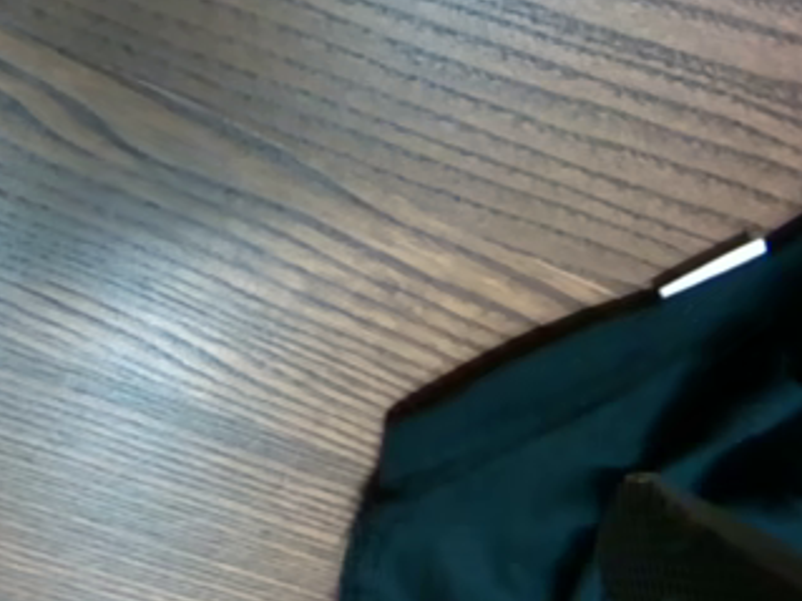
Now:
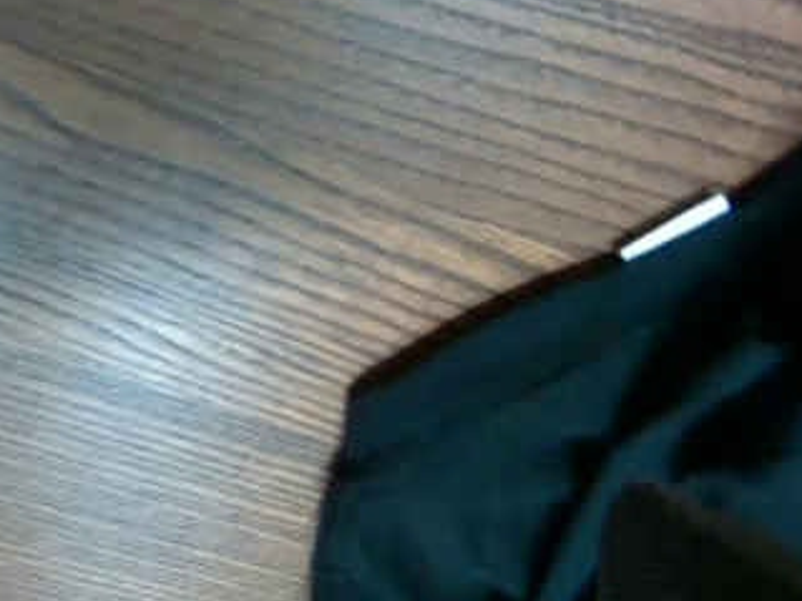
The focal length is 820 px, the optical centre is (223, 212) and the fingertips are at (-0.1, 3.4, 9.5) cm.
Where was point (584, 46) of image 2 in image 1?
[641, 91]
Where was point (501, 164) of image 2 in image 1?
[552, 201]
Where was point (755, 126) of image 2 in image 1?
[799, 174]
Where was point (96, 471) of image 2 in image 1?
[133, 484]
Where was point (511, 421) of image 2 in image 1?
[544, 450]
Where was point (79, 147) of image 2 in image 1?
[144, 167]
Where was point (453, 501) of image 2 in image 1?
[483, 527]
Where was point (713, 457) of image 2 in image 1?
[742, 491]
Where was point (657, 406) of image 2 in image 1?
[689, 440]
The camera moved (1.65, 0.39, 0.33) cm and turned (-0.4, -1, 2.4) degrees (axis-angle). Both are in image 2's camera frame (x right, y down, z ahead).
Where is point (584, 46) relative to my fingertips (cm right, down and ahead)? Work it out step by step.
In image 1: (641, 91)
Lens distortion: small
Corrected for the turn = (641, 91) rotated by (0.4, 1, -2.4) degrees = (654, 66)
Parallax in x = 654 − 584 = 70 px
Pixels from centre = 654 − 223 = 431 px
Depth = (focal length × move right − pixels from centre × move ahead) ÷ parallax = (820 × 1.65 − 431 × 0.33) ÷ 70 = (1353 − 142.23) ÷ 70 = 1210.77 ÷ 70 = 17.3 cm
Right of the camera = (x − centre x) × depth ÷ focal length = (584 − 223) × 17.3 ÷ 820 = 7.6 cm
Down from the camera = (y − centre y) × depth ÷ focal length = (46 − 212) × 17.3 ÷ 820 = -3.5 cm
From the fingertips = (right, down, depth) − fingertips = (7.6, -3.5, 17.3) − (-0.1, 3.4, 9.5) = (7.7, -6.9, 7.8) cm
Is that point where the fingertips would close? no
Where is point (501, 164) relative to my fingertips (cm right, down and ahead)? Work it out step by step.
In image 1: (552, 201)
Lens distortion: small
Corrected for the turn = (552, 201) rotated by (0.4, 1, -2.4) degrees = (568, 181)
Parallax in x = 568 − 501 = 67 px
Pixels from centre = 568 − 223 = 345 px
Depth = (focal length × move right − pixels from centre × move ahead) ÷ parallax = (820 × 1.65 − 345 × 0.33) ÷ 67 = (1353 − 113.85) ÷ 67 = 1239.15 ÷ 67 = 18.5 cm
Right of the camera = (x − centre x) × depth ÷ focal length = (501 − 223) × 18.5 ÷ 820 = 6.3 cm
Down from the camera = (y − centre y) × depth ÷ focal length = (164 − 212) × 18.5 ÷ 820 = -1.1 cm
From the fingertips = (right, down, depth) − fingertips = (6.3, -1.1, 18.5) − (-0.1, 3.4, 9.5) = (6.4, -4.5, 9.0) cm
Is that point where the fingertips would close? no
